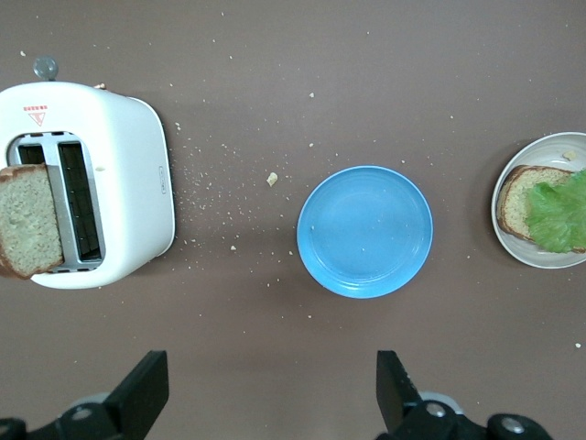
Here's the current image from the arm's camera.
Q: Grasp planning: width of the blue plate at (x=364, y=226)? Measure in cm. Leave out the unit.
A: 19.6
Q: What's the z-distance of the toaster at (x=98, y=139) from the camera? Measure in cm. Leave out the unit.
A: 35.9
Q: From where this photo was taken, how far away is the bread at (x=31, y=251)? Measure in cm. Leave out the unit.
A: 34.5
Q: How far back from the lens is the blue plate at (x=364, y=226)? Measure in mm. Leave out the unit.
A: 531
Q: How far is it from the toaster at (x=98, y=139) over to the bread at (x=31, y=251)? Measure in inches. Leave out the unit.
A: 5.0
